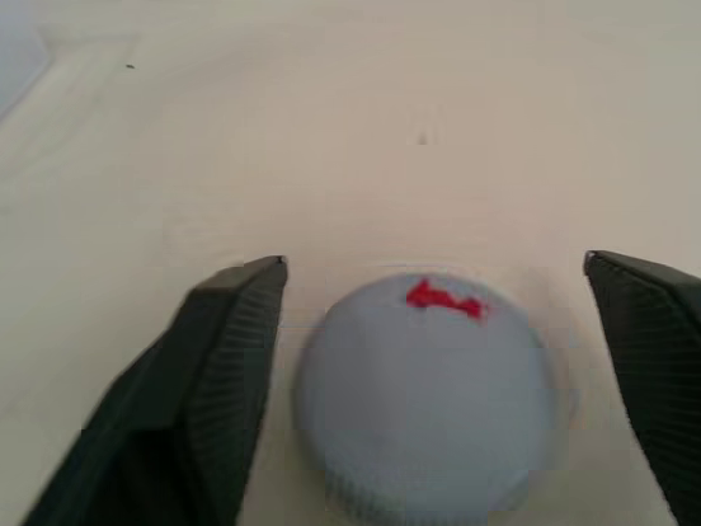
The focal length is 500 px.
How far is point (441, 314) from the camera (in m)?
0.095
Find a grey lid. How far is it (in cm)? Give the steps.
Location: (427, 399)
Endpoints: (294, 415), (555, 389)
Span in the image = √((555 − 294)² + (415 − 389)²) = 262 px
Actual span ≈ 4.8 cm
Distance from the camera = focal length × actual span ÷ span in the image = 500 × 4.8 ÷ 262 = 9.2 cm
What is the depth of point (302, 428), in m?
0.086
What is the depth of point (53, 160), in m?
0.174
